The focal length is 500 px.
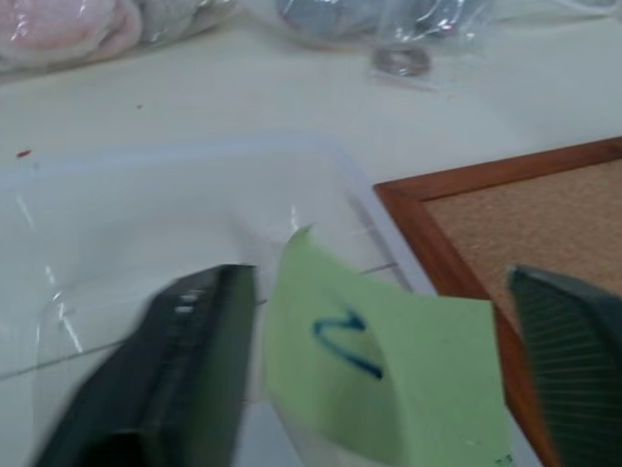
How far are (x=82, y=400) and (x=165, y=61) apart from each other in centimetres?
34.4

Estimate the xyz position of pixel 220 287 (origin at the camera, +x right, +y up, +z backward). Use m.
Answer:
(-0.015, -0.009, -0.080)

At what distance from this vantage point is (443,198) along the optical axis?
0.272 meters

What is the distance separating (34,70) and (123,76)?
0.054 meters

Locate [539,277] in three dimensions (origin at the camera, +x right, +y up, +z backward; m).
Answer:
(0.043, -0.008, -0.091)

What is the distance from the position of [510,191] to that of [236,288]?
0.239m

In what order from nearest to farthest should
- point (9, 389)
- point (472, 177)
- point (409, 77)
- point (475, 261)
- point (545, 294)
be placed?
point (545, 294) < point (9, 389) < point (475, 261) < point (472, 177) < point (409, 77)

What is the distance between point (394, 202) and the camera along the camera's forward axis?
0.869 ft

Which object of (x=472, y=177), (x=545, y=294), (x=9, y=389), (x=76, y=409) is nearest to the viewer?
(x=76, y=409)

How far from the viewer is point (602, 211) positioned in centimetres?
27.4

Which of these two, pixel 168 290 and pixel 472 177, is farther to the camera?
pixel 472 177

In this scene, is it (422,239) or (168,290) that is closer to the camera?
(168,290)

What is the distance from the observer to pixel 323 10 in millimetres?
364

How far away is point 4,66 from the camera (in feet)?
1.023

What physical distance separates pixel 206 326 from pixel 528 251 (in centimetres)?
21.6

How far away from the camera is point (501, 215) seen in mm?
265

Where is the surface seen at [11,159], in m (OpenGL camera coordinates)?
(-0.166, 0.041, -0.276)

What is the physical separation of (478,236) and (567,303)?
0.586ft

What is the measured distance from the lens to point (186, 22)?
1.173 feet

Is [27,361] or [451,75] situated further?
[451,75]

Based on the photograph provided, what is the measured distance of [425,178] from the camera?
28.2 cm

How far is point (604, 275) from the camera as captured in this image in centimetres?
23.9

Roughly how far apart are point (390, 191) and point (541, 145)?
0.125 m
